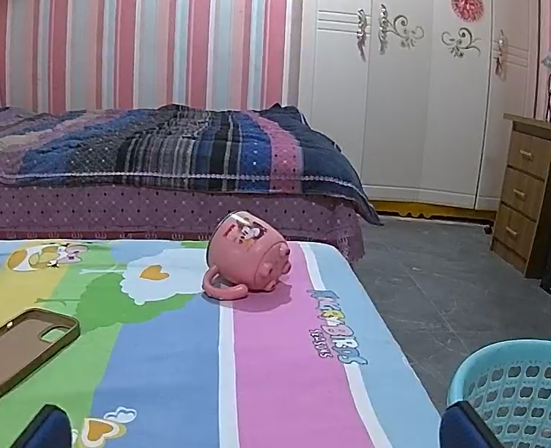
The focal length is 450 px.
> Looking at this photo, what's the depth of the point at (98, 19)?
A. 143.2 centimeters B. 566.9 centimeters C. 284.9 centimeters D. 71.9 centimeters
C. 284.9 centimeters
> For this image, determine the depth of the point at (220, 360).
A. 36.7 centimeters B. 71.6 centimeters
A. 36.7 centimeters
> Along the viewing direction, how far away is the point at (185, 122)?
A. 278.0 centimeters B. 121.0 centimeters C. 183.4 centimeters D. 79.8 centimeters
C. 183.4 centimeters
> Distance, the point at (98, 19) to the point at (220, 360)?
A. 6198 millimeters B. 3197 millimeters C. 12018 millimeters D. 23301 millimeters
B. 3197 millimeters
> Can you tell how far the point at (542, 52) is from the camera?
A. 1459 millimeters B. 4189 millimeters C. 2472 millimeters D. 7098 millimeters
C. 2472 millimeters
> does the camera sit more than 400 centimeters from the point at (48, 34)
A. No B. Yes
A. No
